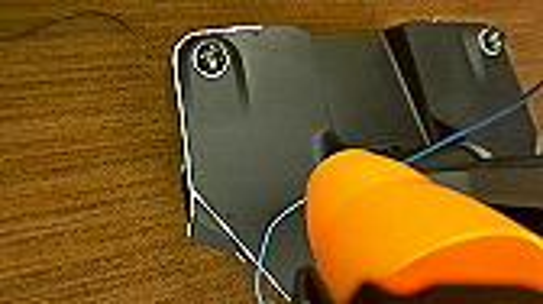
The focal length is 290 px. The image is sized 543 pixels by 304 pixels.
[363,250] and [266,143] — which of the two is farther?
[266,143]

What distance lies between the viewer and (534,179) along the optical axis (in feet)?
0.718

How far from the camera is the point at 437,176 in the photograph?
0.315 meters

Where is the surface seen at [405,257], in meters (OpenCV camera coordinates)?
(0.050, 0.039, 0.110)

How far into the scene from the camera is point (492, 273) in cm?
12.3

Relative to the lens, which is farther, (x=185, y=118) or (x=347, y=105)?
(x=347, y=105)

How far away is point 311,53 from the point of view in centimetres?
48.2

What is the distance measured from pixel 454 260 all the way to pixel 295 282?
72 millimetres

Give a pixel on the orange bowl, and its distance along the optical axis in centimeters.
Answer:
(412, 231), 11.7 centimeters

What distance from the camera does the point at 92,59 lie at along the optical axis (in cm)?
58.9

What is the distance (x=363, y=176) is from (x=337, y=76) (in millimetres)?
406

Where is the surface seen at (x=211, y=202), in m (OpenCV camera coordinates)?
(-0.081, 0.068, 0.397)

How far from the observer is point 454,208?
122mm

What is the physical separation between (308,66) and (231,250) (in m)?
0.319

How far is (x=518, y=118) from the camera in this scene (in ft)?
1.819

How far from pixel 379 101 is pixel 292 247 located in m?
0.310

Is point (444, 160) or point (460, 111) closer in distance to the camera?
point (444, 160)

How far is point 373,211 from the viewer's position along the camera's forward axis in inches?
5.41
